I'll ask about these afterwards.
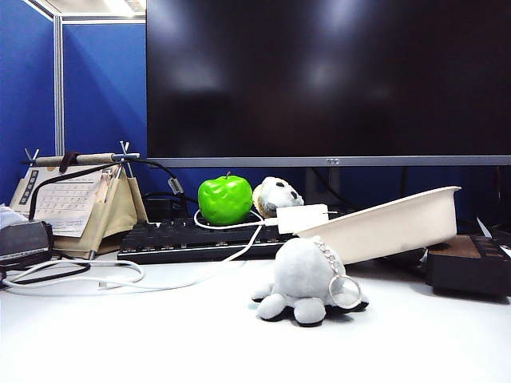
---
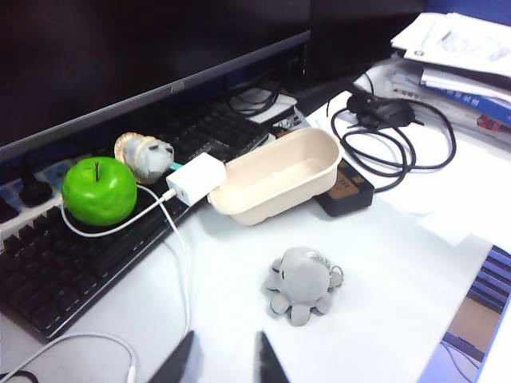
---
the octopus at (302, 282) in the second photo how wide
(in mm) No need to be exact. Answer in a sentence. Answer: The estimated width of the octopus at (302, 282) in the second photo is 83 mm.
